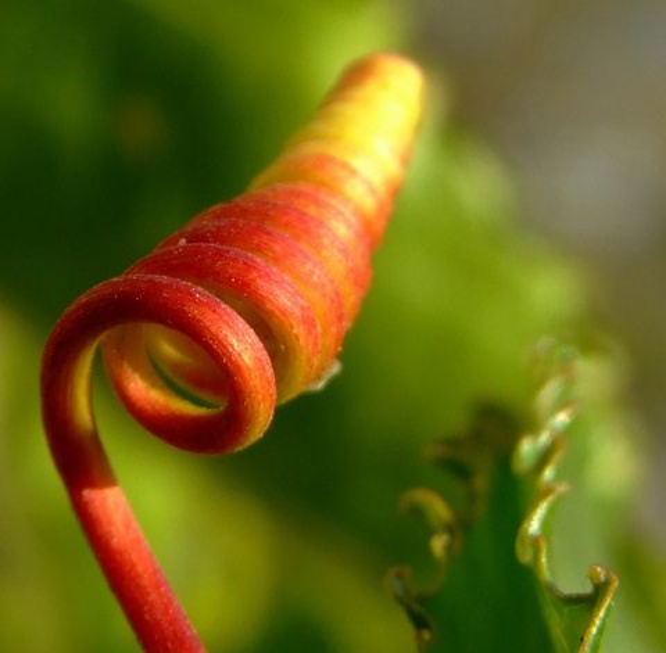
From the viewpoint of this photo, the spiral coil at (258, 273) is 2 inches away.
